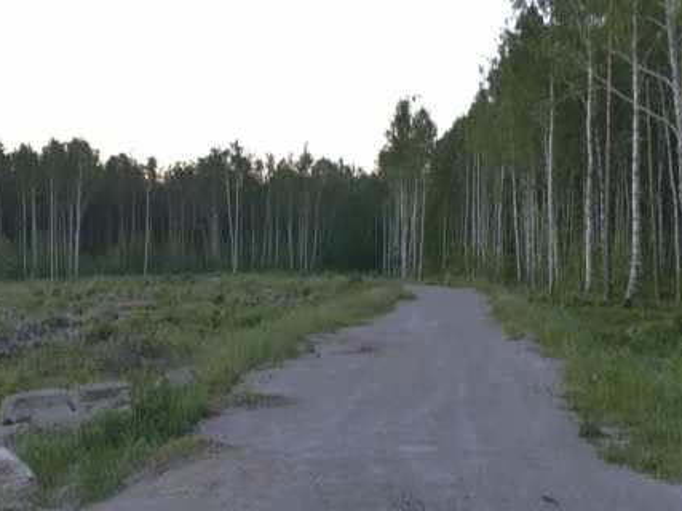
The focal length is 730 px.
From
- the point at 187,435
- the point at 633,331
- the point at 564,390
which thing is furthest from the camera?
the point at 633,331

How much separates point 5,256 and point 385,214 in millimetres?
35146

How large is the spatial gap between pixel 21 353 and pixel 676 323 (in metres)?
13.8

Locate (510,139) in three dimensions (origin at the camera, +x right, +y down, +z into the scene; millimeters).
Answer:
(7750, -5298, 32964)

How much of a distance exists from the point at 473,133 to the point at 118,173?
4831 centimetres

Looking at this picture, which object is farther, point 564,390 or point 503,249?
point 503,249

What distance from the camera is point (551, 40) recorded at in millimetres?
24496

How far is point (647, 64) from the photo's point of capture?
26.4 meters

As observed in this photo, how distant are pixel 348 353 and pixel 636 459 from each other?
781cm

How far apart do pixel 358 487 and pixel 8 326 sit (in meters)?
19.4

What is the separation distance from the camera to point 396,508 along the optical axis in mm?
5077

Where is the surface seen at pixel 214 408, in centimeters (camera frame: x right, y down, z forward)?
(-151, 183, 880)

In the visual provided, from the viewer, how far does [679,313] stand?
49.5ft

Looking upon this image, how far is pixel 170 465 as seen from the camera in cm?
647

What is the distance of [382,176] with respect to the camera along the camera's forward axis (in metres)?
58.2

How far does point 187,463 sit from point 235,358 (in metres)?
5.28

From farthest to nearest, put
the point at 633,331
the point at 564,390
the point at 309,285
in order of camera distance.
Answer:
the point at 309,285, the point at 633,331, the point at 564,390

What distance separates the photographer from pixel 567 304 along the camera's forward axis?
2083 cm

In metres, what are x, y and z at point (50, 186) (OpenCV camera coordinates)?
(-24.99, -5.98, 63.85)

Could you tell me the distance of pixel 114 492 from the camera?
19.0 feet

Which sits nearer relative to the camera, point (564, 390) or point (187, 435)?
point (187, 435)

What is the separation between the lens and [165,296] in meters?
34.0

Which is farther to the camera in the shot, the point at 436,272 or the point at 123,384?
the point at 436,272
